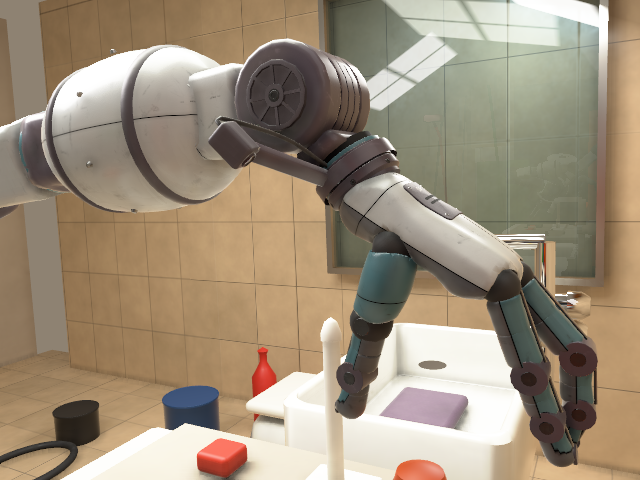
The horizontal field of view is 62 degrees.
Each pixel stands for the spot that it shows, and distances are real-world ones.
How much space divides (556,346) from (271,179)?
2.709 meters

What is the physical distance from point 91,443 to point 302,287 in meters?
1.346

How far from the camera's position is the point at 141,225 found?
3.480 meters

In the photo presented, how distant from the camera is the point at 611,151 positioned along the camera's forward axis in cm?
220.4

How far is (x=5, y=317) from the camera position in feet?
13.341

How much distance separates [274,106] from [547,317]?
0.229m

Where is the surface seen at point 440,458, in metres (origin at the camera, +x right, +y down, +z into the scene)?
(0.220, 0.400, 0.981)

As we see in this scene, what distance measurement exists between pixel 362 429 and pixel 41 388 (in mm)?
3229

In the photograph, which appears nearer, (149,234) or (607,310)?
(607,310)

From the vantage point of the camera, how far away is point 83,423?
273.2cm

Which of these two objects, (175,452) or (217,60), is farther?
(217,60)

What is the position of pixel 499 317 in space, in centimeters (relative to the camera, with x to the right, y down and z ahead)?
(10.7, 4.6, 32.1)

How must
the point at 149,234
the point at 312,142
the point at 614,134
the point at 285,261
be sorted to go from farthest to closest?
the point at 149,234 > the point at 285,261 > the point at 614,134 > the point at 312,142

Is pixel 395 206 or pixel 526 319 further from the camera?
pixel 395 206

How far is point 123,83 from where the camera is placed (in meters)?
0.416

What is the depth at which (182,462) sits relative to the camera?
781mm

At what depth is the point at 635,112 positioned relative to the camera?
2151mm

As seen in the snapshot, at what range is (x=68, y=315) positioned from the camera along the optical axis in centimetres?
391.6

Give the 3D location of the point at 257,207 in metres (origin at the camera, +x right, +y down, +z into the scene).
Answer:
(-0.355, -0.184, 3.045)

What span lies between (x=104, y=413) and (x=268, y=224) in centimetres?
146.3

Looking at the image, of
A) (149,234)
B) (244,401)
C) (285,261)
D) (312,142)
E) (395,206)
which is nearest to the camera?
(395,206)

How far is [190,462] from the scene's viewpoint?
780 mm

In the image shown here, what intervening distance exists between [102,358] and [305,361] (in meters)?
1.663
